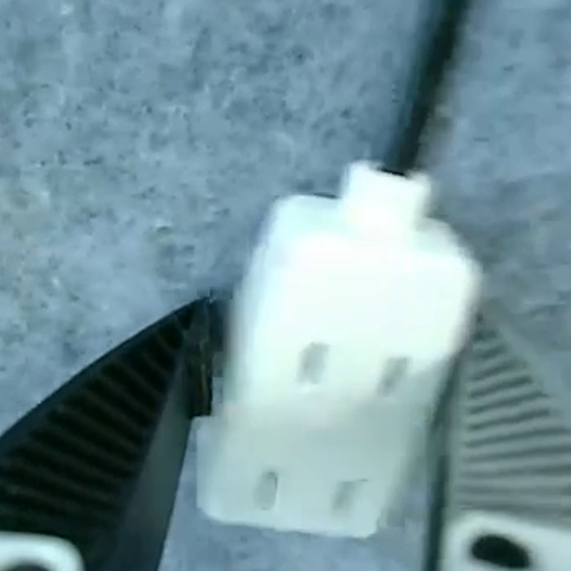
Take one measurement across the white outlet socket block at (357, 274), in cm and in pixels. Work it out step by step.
True size ≈ 3.4 cm
Opposite edges: (345, 400), (369, 166)
Size in the image = √((369 − 345)² + (400 − 166)²) = 235 px
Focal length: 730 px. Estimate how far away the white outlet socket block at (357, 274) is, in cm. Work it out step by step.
Depth = focal length × true size / size in the image = 730 × 3.4 / 235 = 10.6 cm
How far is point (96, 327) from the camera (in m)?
0.117
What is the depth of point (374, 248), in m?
0.095
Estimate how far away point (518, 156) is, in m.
0.105
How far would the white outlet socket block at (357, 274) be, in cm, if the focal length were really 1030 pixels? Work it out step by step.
Depth = focal length × true size / size in the image = 1030 × 3.4 / 235 = 14.9 cm
